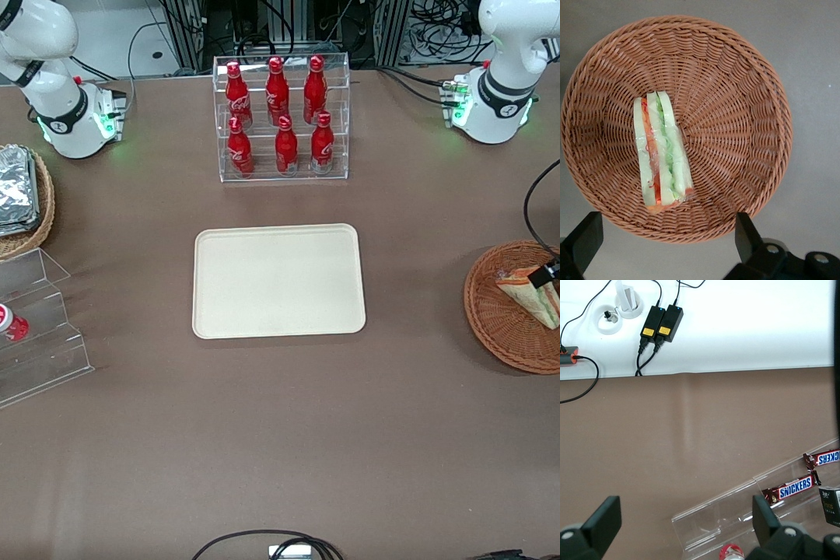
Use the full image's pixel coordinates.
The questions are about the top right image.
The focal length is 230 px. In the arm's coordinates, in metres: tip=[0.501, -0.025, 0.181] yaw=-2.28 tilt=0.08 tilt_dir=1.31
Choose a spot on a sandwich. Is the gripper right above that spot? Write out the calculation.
Sandwich: pixel (661, 154)
Spot straight below the gripper: (680, 180)
Gap right in the picture ~ -0.022 m
Gap up in the picture ~ 0.022 m
Picture right, in the arm's axes = (cos(yaw), sin(yaw)) = (cos(-2.28), sin(-2.28)) = (-0.651, -0.759)
Picture up, in the arm's axes = (-sin(yaw), cos(yaw)) = (0.759, -0.651)
Move = gap right * picture right + gap up * picture up = -0.022 * (-0.651, -0.759) + 0.022 * (0.759, -0.651) = (0.031, 0.002) m
New position = tip + move = (0.501, -0.025) + (0.031, 0.002) = (0.532, -0.023) m
Length of the move = sqrt(0.031**2 + 0.002**2) = 0.031 m
Lined up (within 0.02 m)? 0.031 >= 0.02, so no
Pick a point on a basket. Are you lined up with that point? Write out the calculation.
Basket: pixel (744, 117)
Spot straight below the gripper: (680, 180)
Gap right in the picture ~ 0.079 m
Gap up in the picture ~ 0.056 m
Picture right, in the arm's axes = (cos(yaw), sin(yaw)) = (cos(-2.28), sin(-2.28)) = (-0.651, -0.759)
Picture up, in the arm's axes = (-sin(yaw), cos(yaw)) = (0.759, -0.651)
Move = gap right * picture right + gap up * picture up = 0.079 * (-0.651, -0.759) + 0.056 * (0.759, -0.651) = (-0.009, -0.096) m
New position = tip + move = (0.501, -0.025) + (-0.009, -0.096) = (0.492, -0.121) m
Length of the move = sqrt((-0.009)**2 + (-0.096)**2) = 0.096 m
Lined up (within 0.02 m)? 0.096 >= 0.02, so no
